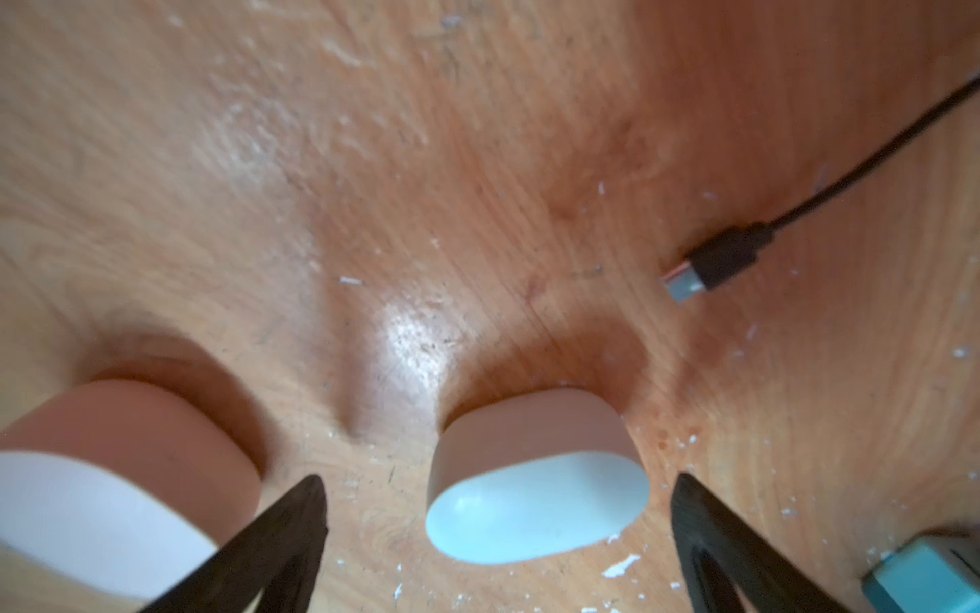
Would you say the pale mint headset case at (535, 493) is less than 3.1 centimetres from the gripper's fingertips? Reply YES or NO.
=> YES
